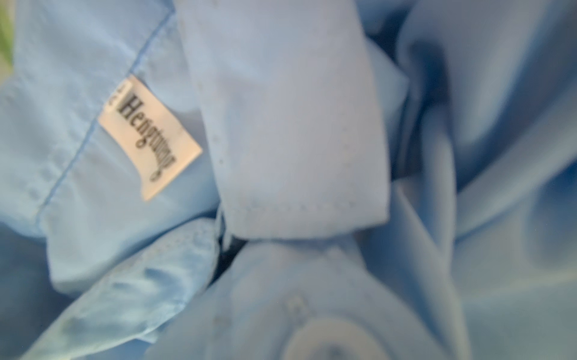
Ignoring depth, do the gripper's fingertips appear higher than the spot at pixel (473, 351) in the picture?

Yes.

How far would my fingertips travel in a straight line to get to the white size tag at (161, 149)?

Roughly 8.0 centimeters.

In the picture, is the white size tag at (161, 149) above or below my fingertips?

Above.

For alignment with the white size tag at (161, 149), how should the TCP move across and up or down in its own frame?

Left by 4.2 centimeters; up by 6.7 centimeters.

